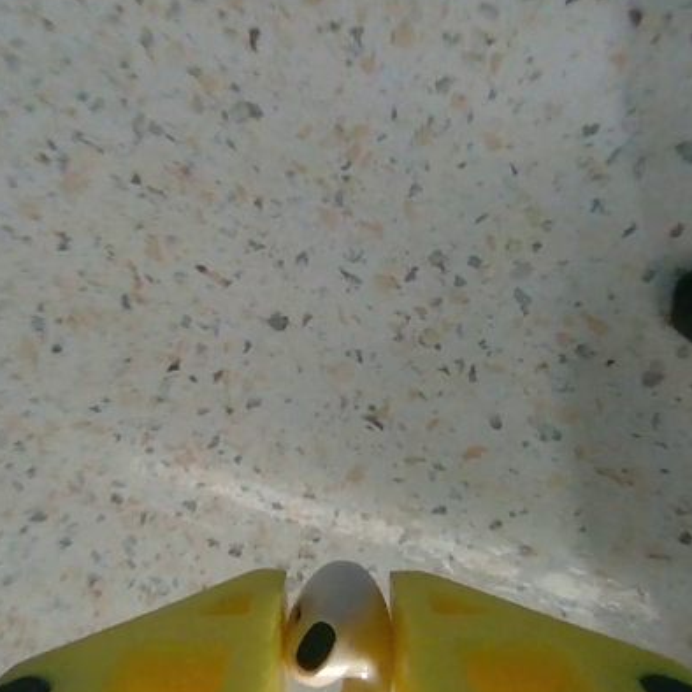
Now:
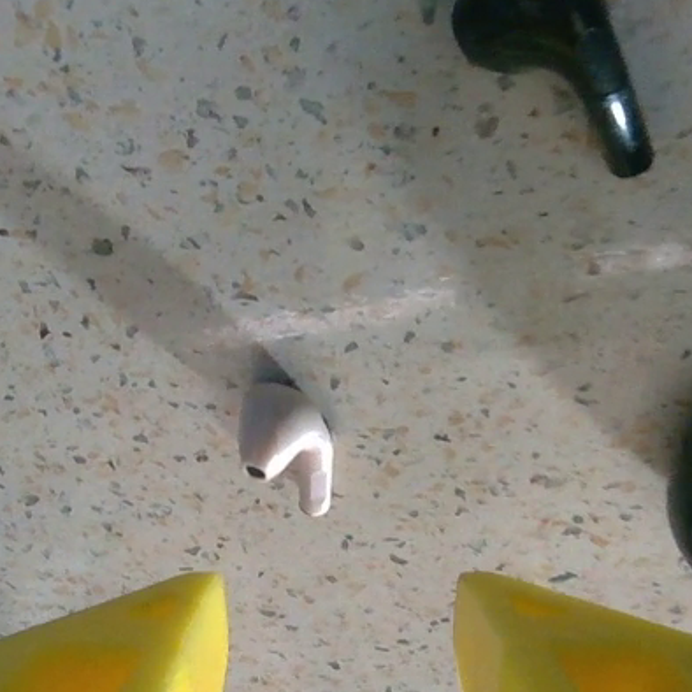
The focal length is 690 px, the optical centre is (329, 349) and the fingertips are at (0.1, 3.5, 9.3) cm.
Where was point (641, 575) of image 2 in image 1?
out of view
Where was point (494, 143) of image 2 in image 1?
[652, 394]
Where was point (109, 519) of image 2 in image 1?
[100, 572]
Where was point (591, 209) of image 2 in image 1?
out of view
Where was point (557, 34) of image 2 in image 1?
out of view
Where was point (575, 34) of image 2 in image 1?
out of view
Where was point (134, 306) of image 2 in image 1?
[270, 383]
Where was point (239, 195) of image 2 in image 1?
[422, 337]
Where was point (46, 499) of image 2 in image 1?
[53, 522]
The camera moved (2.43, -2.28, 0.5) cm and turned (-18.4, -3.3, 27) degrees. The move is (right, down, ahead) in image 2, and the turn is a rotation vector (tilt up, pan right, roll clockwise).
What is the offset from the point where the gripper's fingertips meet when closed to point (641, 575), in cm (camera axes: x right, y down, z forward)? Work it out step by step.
Match in image 1: out of view, so can't triangulate
Depth ≈ 13.8 cm
Right of the camera = (x - centre x) · depth / focal length = (641 - 329) · 13.8 / 690 = 6.2 cm
Down from the camera = (y - centre y) · depth / focal length = (575 - 349) · 13.8 / 690 = 4.5 cm
Offset = (right, down, depth) - fingertips = (6.2, 4.5, 13.8) - (0.1, 3.5, 9.3) = (6.1, 1.0, 4.5) cm
Between the fingers? no
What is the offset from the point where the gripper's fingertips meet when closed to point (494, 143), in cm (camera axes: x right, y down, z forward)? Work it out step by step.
Match in image 1: (652, 394)
Lens distortion: small
Corrected for the turn = (652, 394) rotated by (18.4, 3.3, -27) degrees = (654, -6)
Parallax in x = 654 - 494 = 160 px
Pixels from centre = 654 - 329 = 325 px
Depth = (focal length · move right - pixels from centre · move ahead) / parallax = (690 · 2.43 - 325 · 0.5) / 160 = (1676.7 - 162.5) / 160 = 1514.2 / 160 = 9.5 cm
Right of the camera = (x - centre x) · depth / focal length = (494 - 329) · 9.5 / 690 = 2.3 cm
Down from the camera = (y - centre y) · depth / focal length = (143 - 349) · 9.5 / 690 = -2.8 cm
Offset = (right, down, depth) - fingertips = (2.3, -2.8, 9.5) - (0.1, 3.5, 9.3) = (2.2, -6.3, 0.2) cm
Between the fingers? no
